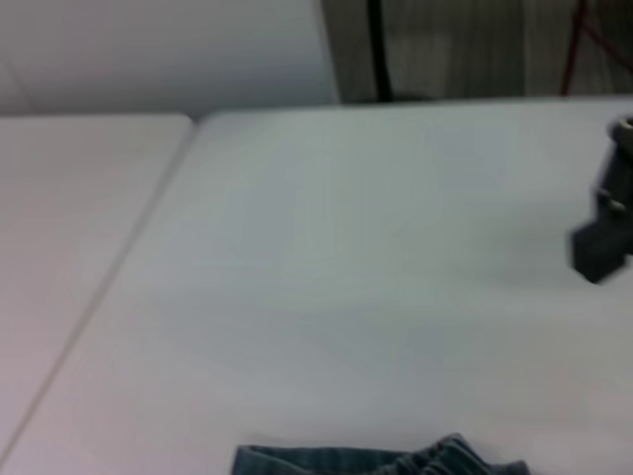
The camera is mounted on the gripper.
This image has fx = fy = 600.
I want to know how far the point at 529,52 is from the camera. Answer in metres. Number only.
1.619

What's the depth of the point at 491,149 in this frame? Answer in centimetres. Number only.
56.7

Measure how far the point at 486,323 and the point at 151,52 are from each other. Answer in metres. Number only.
0.501

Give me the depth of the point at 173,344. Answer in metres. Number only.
0.485

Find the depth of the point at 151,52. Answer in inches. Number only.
28.0

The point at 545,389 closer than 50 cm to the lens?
Yes.

